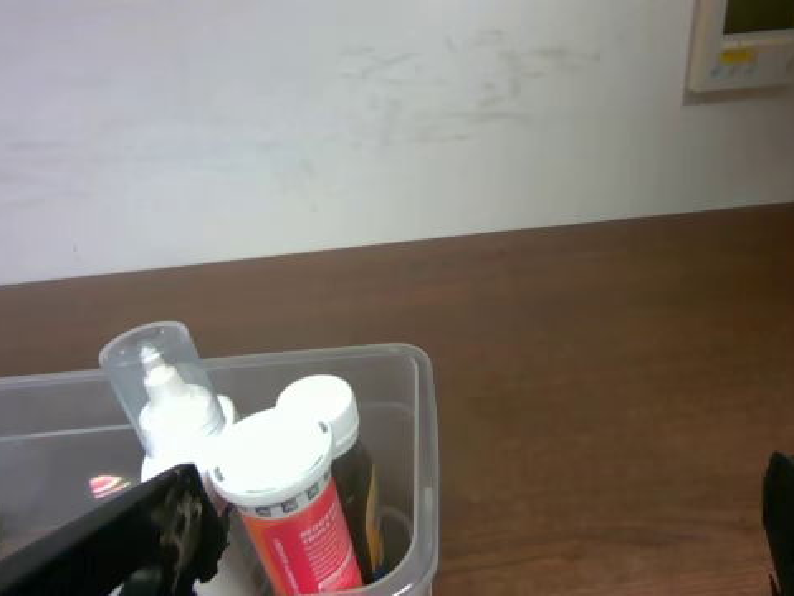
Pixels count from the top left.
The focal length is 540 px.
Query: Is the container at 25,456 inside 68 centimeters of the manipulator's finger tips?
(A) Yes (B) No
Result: A
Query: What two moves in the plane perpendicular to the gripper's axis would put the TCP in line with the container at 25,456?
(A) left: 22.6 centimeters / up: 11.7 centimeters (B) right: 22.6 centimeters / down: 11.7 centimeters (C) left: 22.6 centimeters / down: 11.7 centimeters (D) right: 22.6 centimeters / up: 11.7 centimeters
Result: C
